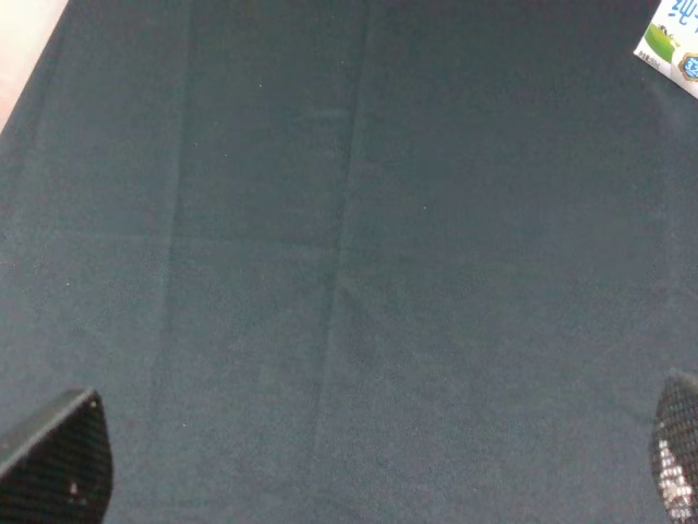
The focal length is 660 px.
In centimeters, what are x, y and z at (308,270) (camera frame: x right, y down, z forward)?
(-2.4, 0.7, 39.6)

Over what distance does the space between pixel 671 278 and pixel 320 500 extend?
24.6cm

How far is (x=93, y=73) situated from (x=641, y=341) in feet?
1.305

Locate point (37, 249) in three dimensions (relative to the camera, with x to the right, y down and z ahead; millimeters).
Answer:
(-184, -5, 395)

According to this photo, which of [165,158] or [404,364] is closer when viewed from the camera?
[404,364]

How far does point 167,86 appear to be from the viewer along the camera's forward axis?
0.466 meters

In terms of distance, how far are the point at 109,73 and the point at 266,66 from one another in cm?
10.9

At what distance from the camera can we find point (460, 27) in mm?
510

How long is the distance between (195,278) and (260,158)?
0.096 metres

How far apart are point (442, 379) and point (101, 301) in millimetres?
197

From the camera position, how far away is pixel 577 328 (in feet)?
1.261

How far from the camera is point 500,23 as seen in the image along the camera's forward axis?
51.4 centimetres

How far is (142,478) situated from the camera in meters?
0.332

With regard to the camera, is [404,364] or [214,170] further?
[214,170]

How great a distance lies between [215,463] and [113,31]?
12.91 inches

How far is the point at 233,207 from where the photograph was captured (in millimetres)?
416

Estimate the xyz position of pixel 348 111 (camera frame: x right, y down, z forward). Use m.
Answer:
(0.000, -0.101, 0.461)

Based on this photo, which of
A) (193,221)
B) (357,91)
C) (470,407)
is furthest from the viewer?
(357,91)

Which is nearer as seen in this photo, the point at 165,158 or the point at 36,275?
the point at 36,275

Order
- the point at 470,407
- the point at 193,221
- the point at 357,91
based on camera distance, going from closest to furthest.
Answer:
the point at 470,407 < the point at 193,221 < the point at 357,91

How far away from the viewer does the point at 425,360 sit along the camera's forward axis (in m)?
0.370

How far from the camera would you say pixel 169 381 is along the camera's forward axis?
0.358 meters

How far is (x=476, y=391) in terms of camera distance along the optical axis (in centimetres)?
36.2
